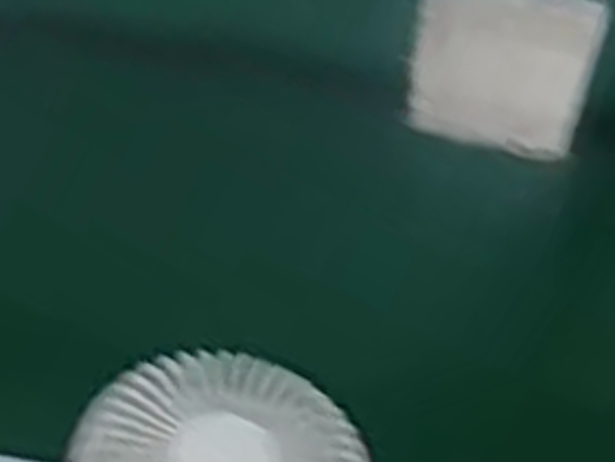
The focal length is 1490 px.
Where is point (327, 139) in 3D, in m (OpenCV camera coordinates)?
(0.013, -0.063, 1.032)

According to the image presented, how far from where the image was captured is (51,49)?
955 mm

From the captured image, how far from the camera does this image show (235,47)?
997 mm

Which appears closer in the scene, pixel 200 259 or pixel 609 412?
pixel 609 412

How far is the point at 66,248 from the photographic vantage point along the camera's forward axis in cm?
102.4

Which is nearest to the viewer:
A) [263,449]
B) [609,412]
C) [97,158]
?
[263,449]

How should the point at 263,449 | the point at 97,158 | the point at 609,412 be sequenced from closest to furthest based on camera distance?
the point at 263,449, the point at 609,412, the point at 97,158

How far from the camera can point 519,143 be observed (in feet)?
3.34

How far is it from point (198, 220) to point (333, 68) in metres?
0.14

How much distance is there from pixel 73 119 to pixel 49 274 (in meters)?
0.12

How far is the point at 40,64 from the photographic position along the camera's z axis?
3.140ft

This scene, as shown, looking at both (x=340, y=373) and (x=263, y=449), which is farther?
(x=340, y=373)

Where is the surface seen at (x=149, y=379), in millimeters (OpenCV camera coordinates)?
(-45, 42, 425)

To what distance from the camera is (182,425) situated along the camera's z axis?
16.43 inches

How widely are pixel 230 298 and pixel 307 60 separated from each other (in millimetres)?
175

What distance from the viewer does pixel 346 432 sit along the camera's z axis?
424mm

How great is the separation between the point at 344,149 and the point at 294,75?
0.207 ft

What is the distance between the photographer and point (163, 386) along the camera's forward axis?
0.42m

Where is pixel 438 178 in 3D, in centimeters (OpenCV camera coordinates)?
(9.0, -3.6, 103.9)

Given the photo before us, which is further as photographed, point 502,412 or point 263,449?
point 502,412

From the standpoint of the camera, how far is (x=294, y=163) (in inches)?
40.68

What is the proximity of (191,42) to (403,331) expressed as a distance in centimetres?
25.1

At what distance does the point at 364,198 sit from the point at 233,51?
0.14 meters
